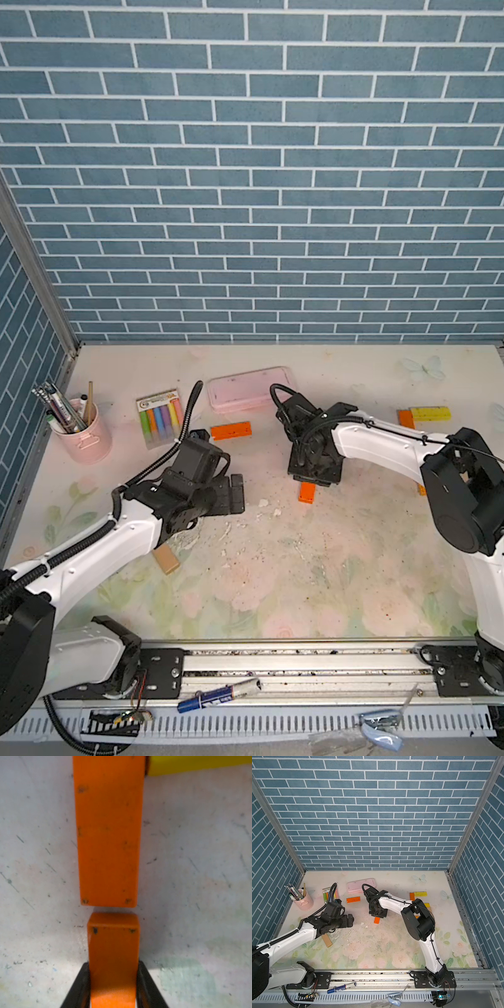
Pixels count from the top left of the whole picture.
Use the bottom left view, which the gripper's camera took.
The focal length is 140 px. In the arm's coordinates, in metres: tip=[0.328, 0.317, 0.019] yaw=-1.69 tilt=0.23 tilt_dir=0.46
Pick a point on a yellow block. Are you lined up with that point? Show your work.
Yellow block: at (211, 764)
Spot straight below the gripper: (110, 967)
Error right in the picture ≈ 0.044 m
Error up in the picture ≈ 0.106 m
Picture right, in the arm's axes = (cos(yaw), sin(yaw)) = (cos(-1.69), sin(-1.69)) = (-0.119, -0.993)
Picture up, in the arm's axes = (-sin(yaw), cos(yaw)) = (0.993, -0.119)
Move = error right · picture right + error up · picture up = 0.044 · (-0.119, -0.993) + 0.106 · (0.993, -0.119) = (0.100, -0.056) m
Goal = tip + move = (0.328, 0.317) + (0.100, -0.056) = (0.428, 0.261) m
Length of the move = √(0.100² + (-0.056)²) = 0.115 m
Lined up (within 0.02 m)? 0.115 ≥ 0.02, so no
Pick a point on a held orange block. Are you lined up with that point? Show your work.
Held orange block: at (113, 947)
Spot straight below the gripper: (110, 967)
Error right in the picture ≈ 0.003 m
Error up in the picture ≈ 0.023 m
Picture right, in the arm's axes = (cos(yaw), sin(yaw)) = (cos(-1.69), sin(-1.69)) = (-0.119, -0.993)
Picture up, in the arm's axes = (-sin(yaw), cos(yaw)) = (0.993, -0.119)
Move = error right · picture right + error up · picture up = 0.003 · (-0.119, -0.993) + 0.023 · (0.993, -0.119) = (0.022, -0.006) m
Goal = tip + move = (0.328, 0.317) + (0.022, -0.006) = (0.350, 0.311) m
Length of the move = √(0.022² + (-0.006)²) = 0.023 m
Lined up (within 0.02 m)? 0.023 ≥ 0.02, so no
